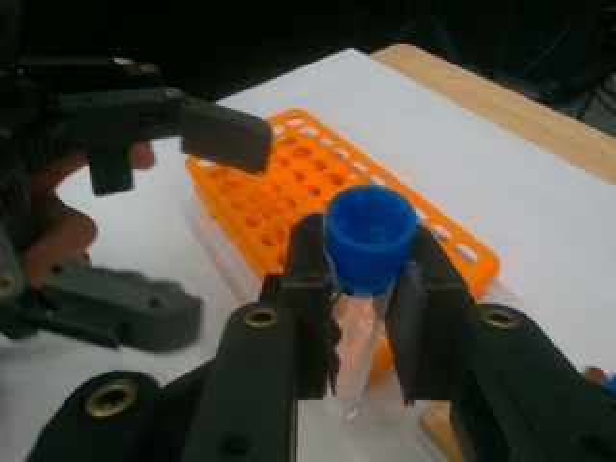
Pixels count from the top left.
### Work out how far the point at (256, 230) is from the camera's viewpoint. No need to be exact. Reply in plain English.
Close to 30cm.

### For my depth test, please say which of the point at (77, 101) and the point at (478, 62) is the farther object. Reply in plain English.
I think the point at (478, 62).

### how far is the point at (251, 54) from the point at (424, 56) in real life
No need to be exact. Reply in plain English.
My estimate is 71cm.

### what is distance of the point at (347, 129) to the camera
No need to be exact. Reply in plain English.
Around 45cm.

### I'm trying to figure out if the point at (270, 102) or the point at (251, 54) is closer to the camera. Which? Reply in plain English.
The point at (270, 102) is in front.

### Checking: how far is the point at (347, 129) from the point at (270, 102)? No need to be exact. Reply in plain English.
Roughly 11cm.

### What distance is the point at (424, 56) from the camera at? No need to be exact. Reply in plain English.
Looks like 59cm.

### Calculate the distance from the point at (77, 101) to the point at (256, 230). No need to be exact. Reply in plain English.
Looks like 15cm.

